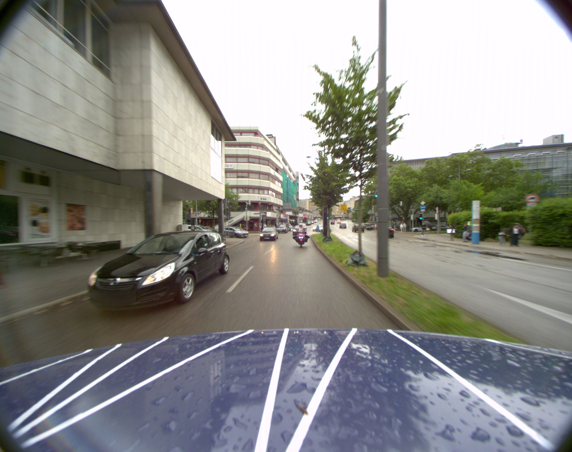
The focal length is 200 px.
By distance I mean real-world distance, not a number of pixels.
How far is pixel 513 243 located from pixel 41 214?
25801 mm

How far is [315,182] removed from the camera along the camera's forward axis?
49.7ft

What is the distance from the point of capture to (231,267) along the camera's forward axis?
323 inches

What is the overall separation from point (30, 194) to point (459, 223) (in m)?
30.8

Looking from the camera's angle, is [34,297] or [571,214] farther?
[571,214]

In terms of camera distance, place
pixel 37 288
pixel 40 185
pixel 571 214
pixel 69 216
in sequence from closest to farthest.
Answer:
pixel 37 288 → pixel 40 185 → pixel 69 216 → pixel 571 214

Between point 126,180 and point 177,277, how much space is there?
9.01 meters

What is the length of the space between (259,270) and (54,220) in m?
8.82

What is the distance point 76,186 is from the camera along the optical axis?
916 cm

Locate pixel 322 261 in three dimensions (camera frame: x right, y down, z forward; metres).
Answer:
(1.55, 1.47, 8.83)

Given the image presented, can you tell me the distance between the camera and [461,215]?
68.9ft

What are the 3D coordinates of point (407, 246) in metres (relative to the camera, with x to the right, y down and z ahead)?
(8.97, 1.38, 15.02)

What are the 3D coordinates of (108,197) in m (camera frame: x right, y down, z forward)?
(-9.67, -1.64, 10.84)

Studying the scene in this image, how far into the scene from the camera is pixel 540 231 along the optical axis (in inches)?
513

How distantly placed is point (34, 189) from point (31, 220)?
1.16 m

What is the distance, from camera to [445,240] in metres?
19.9

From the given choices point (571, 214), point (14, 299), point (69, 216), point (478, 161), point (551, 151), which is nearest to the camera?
point (14, 299)

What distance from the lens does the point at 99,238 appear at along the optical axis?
10.3 metres

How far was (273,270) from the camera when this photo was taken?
298 inches

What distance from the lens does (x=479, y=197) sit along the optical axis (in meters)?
28.1

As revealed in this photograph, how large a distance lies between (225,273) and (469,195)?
35145mm

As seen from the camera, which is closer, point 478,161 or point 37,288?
point 37,288
